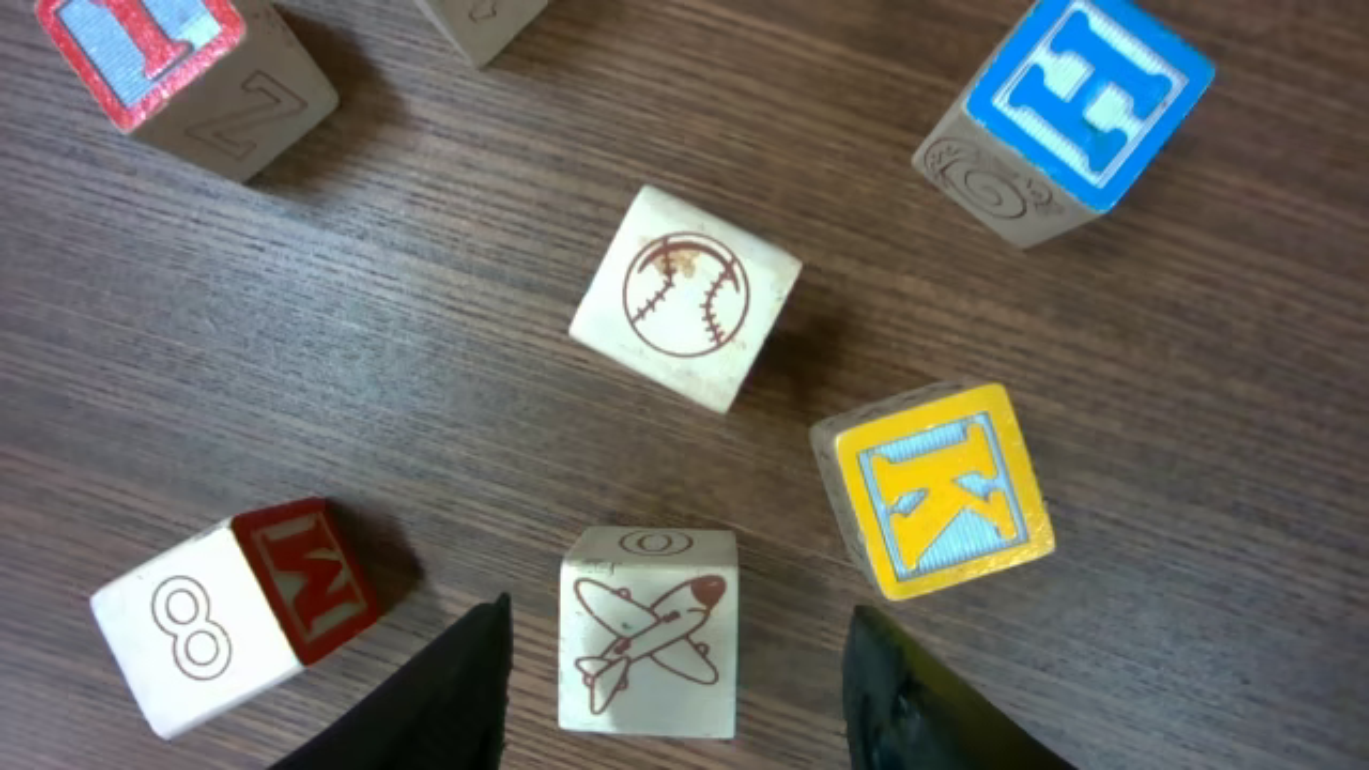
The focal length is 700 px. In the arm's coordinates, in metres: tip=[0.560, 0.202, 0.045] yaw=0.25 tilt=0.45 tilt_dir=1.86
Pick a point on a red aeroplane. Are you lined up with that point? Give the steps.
Red aeroplane: pixel (647, 627)
Spot straight below the gripper: (679, 596)
Gap right in the picture ≈ -0.004 m
Gap up in the picture ≈ -0.005 m
Picture right, in the arm's axes = (cos(yaw), sin(yaw)) = (cos(0.25), sin(0.25)) = (0.969, 0.247)
Picture up, in the arm's axes = (-sin(yaw), cos(yaw)) = (-0.247, 0.969)
Move = gap right × picture right + gap up × picture up = -0.004 × (0.969, 0.247) + (-0.005) × (-0.247, 0.969) = (-0.003, -0.006) m
Target = tip + move = (0.560, 0.202) + (-0.003, -0.006) = (0.557, 0.196) m
Length of the move = √((-0.003)² + (-0.006)²) = 0.007 m
Lined up (within 0.02 m)? 0.007 < 0.02, so yes
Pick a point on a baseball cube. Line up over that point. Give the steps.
Baseball cube: pixel (685, 296)
Spot straight below the gripper: (679, 596)
Gap right in the picture ≈ 0.001 m
Gap up in the picture ≈ 0.050 m
Picture right, in the arm's axes = (cos(yaw), sin(yaw)) = (cos(0.25), sin(0.25)) = (0.969, 0.247)
Picture up, in the arm's axes = (-sin(yaw), cos(yaw)) = (-0.247, 0.969)
Move = gap right × picture right + gap up × picture up = 0.001 × (0.969, 0.247) + 0.050 × (-0.247, 0.969) = (-0.011, 0.049) m
Target = tip + move = (0.560, 0.202) + (-0.011, 0.049) = (0.549, 0.251) m
Length of the move = √((-0.011)² + 0.049²) = 0.050 m
Lined up before moving (within 0.02 m)? 0.050 ≥ 0.02, so no
